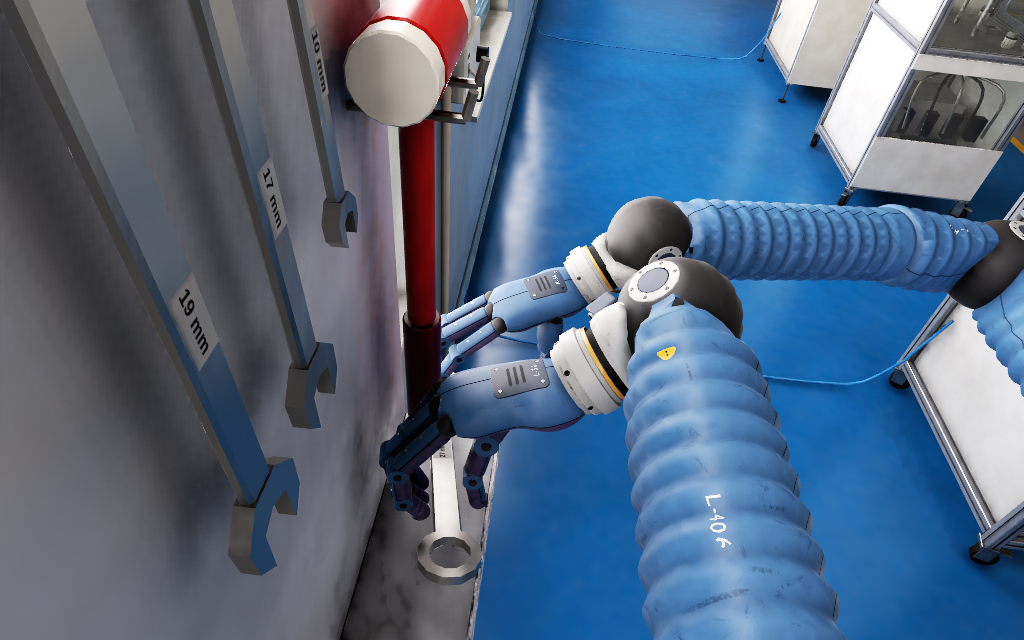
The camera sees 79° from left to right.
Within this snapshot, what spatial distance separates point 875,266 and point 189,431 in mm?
725

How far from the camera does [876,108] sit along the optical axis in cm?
320.3

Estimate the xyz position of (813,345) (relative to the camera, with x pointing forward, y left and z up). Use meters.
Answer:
(2.573, -1.257, -0.106)

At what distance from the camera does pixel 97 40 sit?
0.407 feet

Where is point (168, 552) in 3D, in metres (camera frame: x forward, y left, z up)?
(0.215, 0.120, -0.081)

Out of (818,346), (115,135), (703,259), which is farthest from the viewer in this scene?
(818,346)

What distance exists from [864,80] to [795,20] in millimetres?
1300

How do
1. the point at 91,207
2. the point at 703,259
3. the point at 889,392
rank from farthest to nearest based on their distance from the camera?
the point at 889,392 > the point at 703,259 > the point at 91,207

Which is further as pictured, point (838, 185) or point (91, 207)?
point (838, 185)

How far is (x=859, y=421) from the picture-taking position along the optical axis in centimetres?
228.9

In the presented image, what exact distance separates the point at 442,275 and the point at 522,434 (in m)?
0.668

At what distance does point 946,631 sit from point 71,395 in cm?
224.9

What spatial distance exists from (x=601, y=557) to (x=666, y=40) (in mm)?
4669

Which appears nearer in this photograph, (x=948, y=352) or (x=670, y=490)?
(x=670, y=490)

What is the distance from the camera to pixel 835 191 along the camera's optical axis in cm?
354.1

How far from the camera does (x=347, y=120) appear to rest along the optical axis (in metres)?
0.345

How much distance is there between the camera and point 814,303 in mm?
2777

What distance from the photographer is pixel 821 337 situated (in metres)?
2.613

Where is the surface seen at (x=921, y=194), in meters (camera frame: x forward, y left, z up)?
(3.317, -2.201, 0.675)

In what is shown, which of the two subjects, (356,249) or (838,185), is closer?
(356,249)

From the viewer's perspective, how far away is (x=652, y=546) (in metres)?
0.292

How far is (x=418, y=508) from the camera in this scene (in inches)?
18.81

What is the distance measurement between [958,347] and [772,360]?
61.3cm
